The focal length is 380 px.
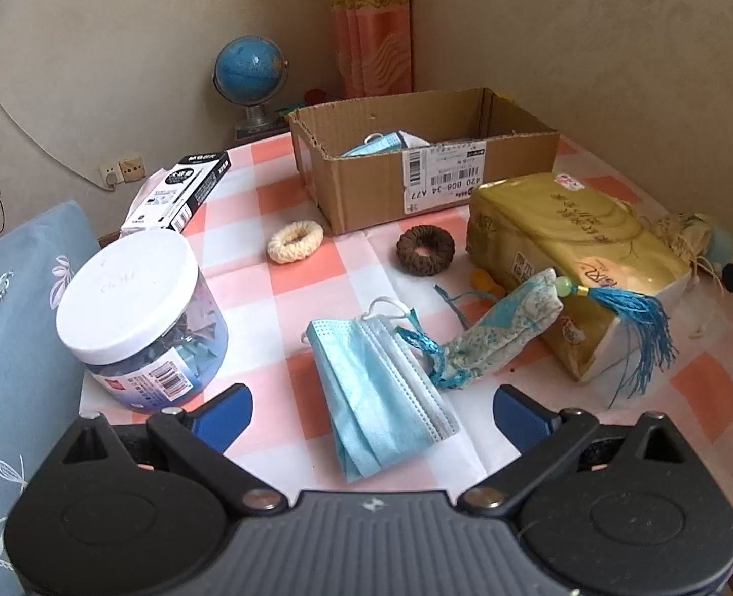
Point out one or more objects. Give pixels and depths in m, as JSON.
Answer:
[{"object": "cardboard box", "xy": [367, 195], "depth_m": 0.277}, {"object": "patterned sachet", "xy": [499, 327], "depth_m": 0.171}, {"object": "black-and-white carton", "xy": [179, 195], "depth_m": 0.344}, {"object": "white lid", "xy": [139, 323], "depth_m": 0.160}, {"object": "gold tissue pack", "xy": [574, 241], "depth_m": 0.187}, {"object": "cream scrunchie", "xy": [296, 242], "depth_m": 0.289}]

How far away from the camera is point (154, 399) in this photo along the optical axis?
0.621ft

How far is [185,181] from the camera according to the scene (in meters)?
0.36

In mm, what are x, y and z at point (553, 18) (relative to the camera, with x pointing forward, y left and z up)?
(362, -253, 381)

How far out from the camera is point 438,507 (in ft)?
0.19

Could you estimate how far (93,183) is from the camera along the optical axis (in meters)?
1.04

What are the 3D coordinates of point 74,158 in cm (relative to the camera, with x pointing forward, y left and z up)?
(95.3, 101.5, 48.1)

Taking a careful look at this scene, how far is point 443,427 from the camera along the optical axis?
6.49 inches

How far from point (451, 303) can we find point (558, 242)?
0.08 m

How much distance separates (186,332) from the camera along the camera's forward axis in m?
0.19

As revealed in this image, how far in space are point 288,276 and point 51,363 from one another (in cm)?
55.1

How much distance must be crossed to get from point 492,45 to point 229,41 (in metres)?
0.84

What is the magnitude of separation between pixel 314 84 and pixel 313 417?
3.965 ft

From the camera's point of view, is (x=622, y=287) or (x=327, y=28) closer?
(x=622, y=287)

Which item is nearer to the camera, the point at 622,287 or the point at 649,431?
the point at 649,431

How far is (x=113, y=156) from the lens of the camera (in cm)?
101.7

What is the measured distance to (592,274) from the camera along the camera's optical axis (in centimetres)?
16.9
